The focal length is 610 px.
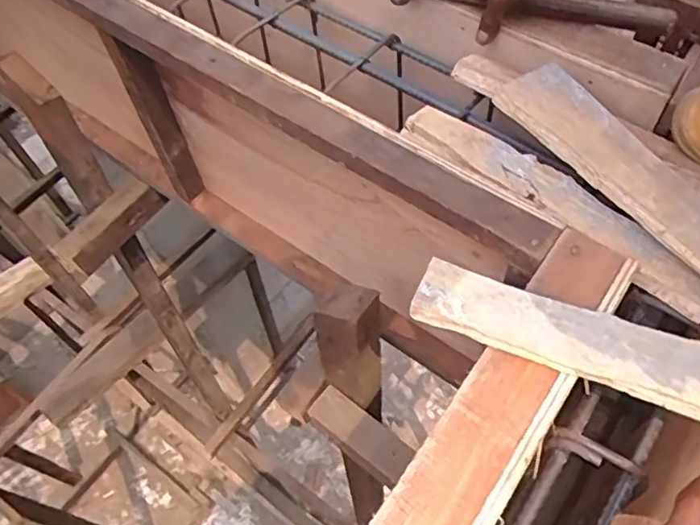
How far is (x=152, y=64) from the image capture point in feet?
2.712

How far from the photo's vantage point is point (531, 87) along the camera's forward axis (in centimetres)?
62.0

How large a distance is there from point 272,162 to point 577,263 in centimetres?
44.4

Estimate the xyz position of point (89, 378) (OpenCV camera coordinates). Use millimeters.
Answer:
(-842, 373, 2090)

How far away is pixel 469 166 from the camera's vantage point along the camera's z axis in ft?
1.953

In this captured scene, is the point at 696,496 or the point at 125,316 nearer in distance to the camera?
the point at 696,496

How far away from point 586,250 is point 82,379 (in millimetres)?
1924

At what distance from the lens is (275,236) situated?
38.00 inches

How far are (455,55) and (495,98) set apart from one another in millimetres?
124

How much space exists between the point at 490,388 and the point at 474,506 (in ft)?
0.282

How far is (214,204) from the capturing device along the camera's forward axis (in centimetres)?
106.3

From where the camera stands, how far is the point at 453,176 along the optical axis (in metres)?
0.575

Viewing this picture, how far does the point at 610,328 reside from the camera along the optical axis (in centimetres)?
47.1

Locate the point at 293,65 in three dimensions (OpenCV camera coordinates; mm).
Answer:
(-88, -309, 957)

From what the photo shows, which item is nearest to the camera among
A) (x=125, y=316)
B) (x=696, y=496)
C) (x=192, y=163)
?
(x=696, y=496)

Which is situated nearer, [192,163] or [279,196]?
[279,196]

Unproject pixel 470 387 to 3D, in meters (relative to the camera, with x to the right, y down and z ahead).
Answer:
(0.093, 0.097, 0.475)

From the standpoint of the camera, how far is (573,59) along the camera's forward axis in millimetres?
644

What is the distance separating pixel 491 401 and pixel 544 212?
0.622ft

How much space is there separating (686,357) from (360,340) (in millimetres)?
354

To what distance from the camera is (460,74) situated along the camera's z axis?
672mm

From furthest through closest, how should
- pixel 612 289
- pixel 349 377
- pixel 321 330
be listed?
pixel 349 377 > pixel 321 330 > pixel 612 289
